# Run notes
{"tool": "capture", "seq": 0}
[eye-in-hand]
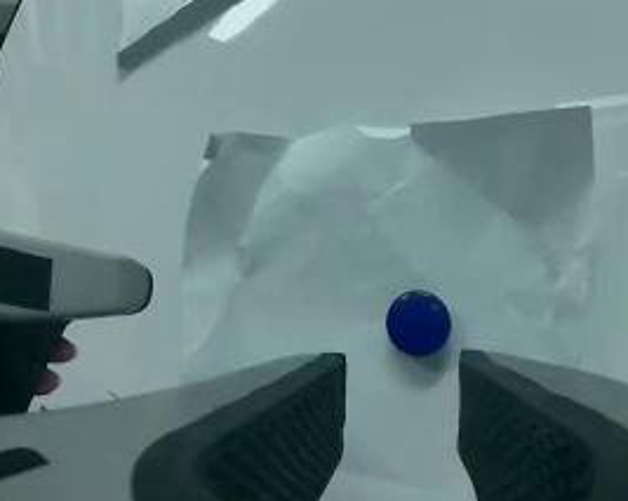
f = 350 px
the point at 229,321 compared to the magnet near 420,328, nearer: The magnet near 420,328
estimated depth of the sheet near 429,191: 15.7 cm
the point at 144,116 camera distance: 26.7 cm
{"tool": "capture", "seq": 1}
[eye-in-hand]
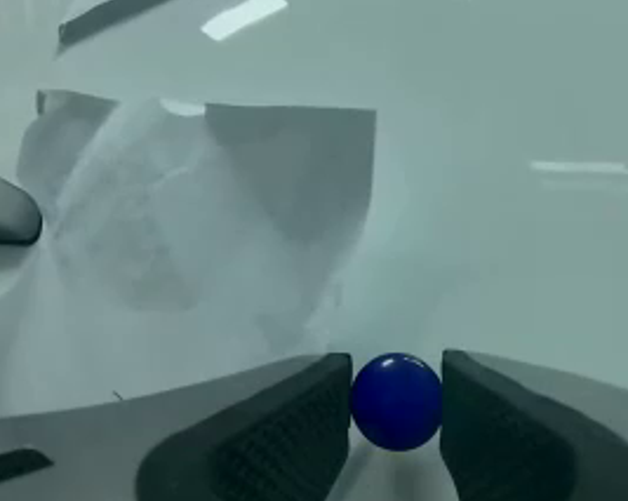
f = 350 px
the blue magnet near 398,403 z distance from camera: 10.5 cm
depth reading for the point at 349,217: 13.8 cm
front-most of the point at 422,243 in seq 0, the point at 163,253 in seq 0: The point at 422,243 in seq 0
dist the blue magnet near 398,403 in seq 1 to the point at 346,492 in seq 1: 5.1 cm
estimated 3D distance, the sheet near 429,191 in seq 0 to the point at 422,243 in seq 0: 2.5 cm
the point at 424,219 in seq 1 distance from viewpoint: 12.8 cm
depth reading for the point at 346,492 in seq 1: 12.6 cm
